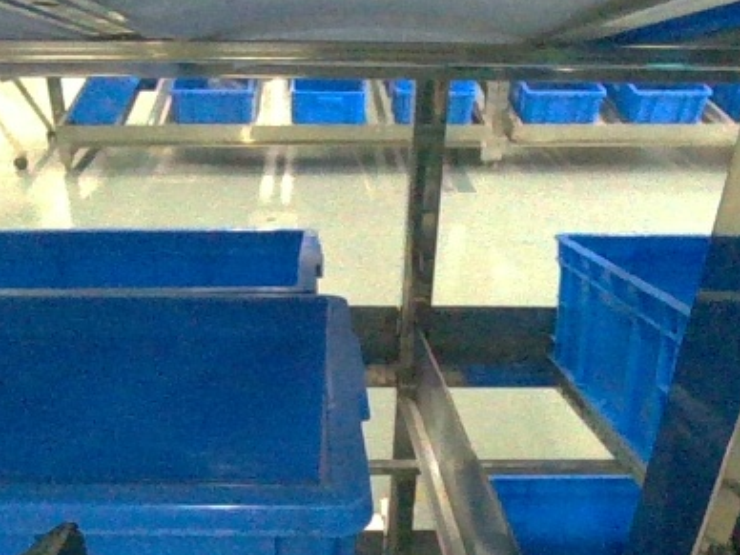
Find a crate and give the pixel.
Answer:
[39,456]

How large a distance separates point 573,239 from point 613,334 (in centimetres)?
23.2

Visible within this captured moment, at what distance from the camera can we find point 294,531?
0.978 feet

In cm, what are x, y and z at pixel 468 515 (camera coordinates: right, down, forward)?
(8.2, 19.9, 63.0)

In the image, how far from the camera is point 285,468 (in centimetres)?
63.4

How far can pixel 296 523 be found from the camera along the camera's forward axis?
0.973 ft

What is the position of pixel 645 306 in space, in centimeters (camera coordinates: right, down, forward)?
(25.5, 2.8, 72.6)

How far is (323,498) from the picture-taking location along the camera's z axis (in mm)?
300

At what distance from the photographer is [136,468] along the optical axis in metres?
0.634

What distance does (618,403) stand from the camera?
2.602 feet

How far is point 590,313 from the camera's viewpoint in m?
0.871

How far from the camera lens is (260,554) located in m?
0.312
